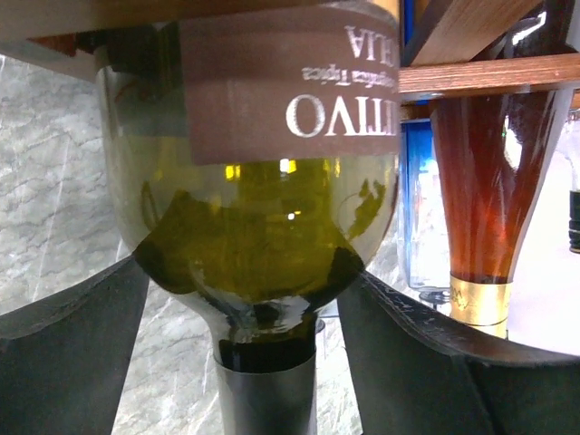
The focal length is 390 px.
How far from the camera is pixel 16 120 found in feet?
0.614

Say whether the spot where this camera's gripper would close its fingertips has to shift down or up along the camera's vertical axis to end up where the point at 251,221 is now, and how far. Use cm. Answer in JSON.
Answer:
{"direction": "up", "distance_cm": 1.8}

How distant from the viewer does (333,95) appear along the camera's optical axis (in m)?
0.073

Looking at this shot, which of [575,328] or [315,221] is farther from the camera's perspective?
[575,328]

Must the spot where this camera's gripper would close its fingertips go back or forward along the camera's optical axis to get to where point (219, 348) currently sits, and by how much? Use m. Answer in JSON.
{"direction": "back", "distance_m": 0.047}

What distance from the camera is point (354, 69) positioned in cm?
7.5

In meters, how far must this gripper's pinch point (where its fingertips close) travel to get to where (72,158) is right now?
0.126

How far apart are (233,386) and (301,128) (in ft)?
0.228

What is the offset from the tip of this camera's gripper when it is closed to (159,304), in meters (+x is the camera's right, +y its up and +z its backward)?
(-0.065, -0.037, -0.095)

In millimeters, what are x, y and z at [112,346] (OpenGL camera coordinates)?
(-51, -38, -109)

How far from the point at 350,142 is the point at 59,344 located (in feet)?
0.241

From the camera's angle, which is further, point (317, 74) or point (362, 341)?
point (362, 341)

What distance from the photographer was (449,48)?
0.118 m

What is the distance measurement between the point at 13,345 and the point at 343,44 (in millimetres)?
79

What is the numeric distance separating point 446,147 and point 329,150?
15.1 cm

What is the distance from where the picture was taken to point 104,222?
0.717 ft

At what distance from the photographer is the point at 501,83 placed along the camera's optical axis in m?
0.138

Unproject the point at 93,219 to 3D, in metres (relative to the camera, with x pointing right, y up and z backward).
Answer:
(-0.112, -0.001, -0.215)

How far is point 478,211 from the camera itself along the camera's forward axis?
0.661 ft

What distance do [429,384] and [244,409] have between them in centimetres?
5.1

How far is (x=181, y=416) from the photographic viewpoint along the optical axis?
25.9 cm

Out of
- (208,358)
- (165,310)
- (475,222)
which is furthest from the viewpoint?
(208,358)

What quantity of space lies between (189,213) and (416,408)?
58mm

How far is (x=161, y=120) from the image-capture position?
7.1 cm

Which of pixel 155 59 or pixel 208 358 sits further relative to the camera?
pixel 208 358

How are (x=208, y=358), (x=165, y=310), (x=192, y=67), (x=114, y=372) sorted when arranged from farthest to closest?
(x=208, y=358), (x=165, y=310), (x=114, y=372), (x=192, y=67)

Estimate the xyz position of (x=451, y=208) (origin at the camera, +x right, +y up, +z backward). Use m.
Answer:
(0.084, 0.004, -0.211)
